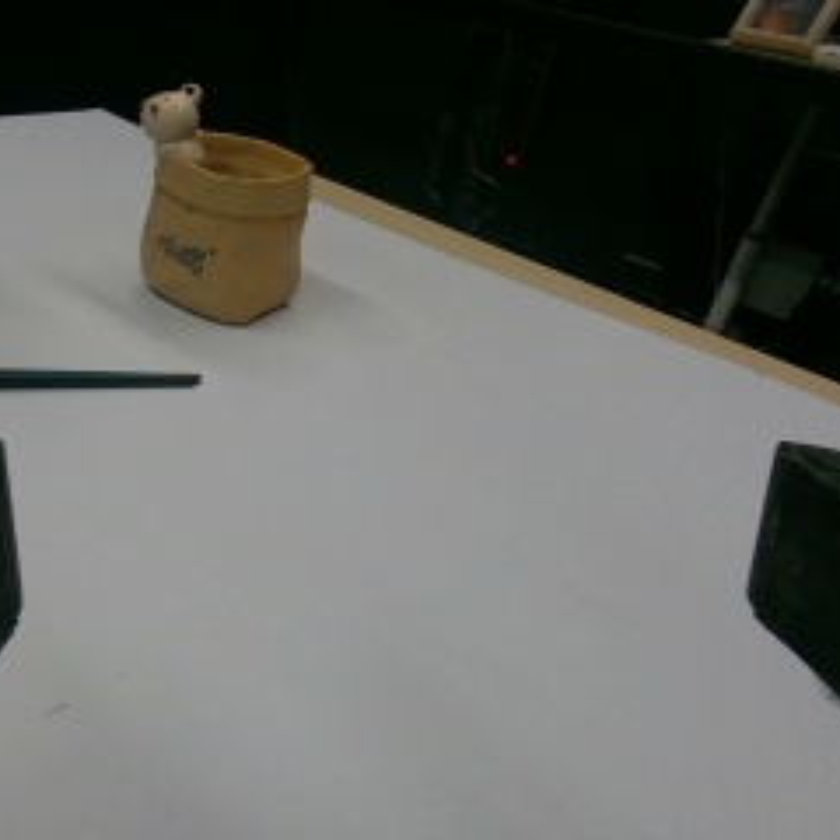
From the image, the width of the tan cup is estimated at 7.8 centimetres.
Along the camera's viewing axis, the tan cup is 35.4 centimetres out.
